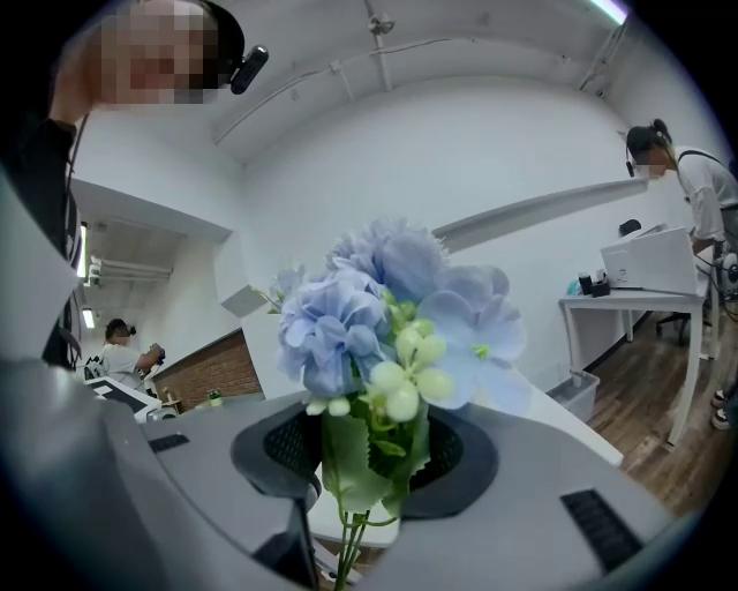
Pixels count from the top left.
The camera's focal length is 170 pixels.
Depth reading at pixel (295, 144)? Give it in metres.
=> 1.26m.
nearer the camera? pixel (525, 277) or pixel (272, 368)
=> Pixel (525, 277).
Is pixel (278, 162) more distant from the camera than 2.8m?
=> Nope.
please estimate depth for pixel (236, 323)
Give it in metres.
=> 1.41m.
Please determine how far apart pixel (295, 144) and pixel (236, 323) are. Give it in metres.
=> 1.78m.
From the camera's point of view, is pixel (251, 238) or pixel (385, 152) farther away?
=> Pixel (251, 238).
